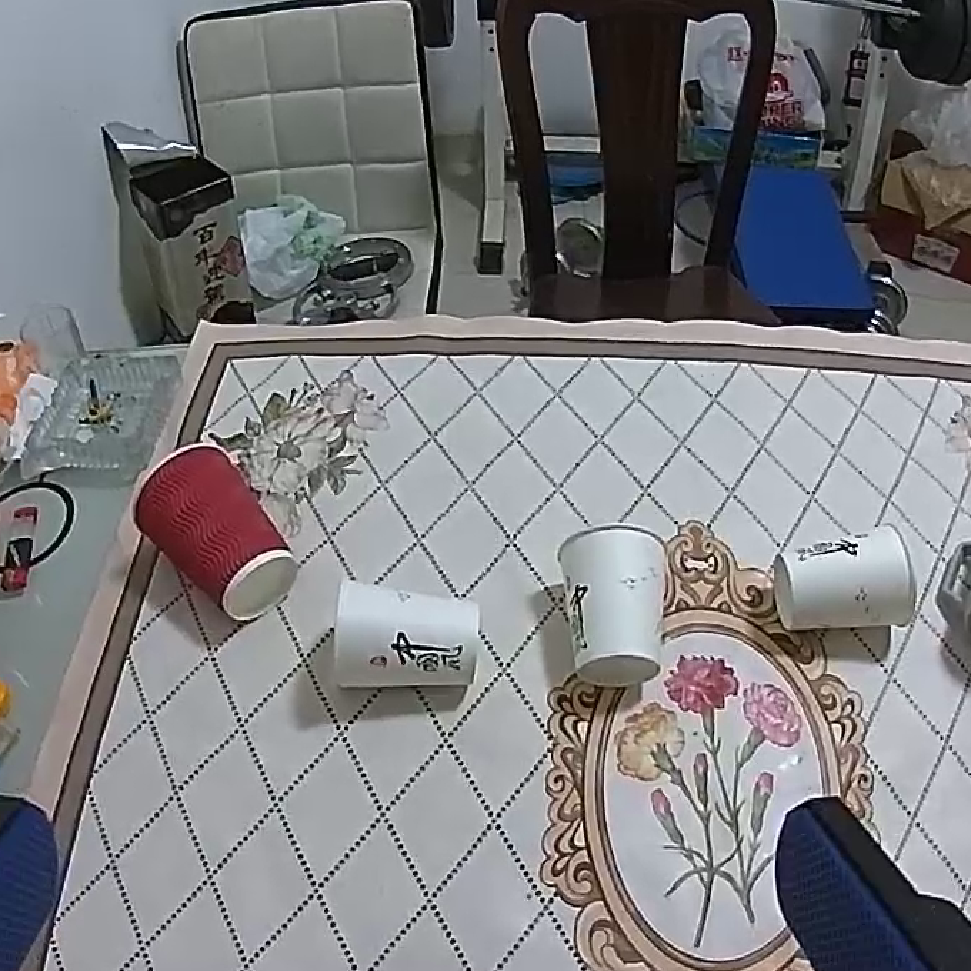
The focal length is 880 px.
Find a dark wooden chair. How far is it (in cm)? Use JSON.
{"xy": [630, 136], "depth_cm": 119.9}
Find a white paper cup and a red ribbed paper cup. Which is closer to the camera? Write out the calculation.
White paper cup: at (407, 631), depth ≈ 53.5 cm
Red ribbed paper cup: at (213, 529), depth ≈ 59.2 cm
Compare the depths: 53.5 < 59.2
Closer: white paper cup
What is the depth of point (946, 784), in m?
0.485
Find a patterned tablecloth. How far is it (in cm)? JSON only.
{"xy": [407, 934], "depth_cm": 47.5}
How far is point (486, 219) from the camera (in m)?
2.175
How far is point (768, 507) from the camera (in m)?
0.640
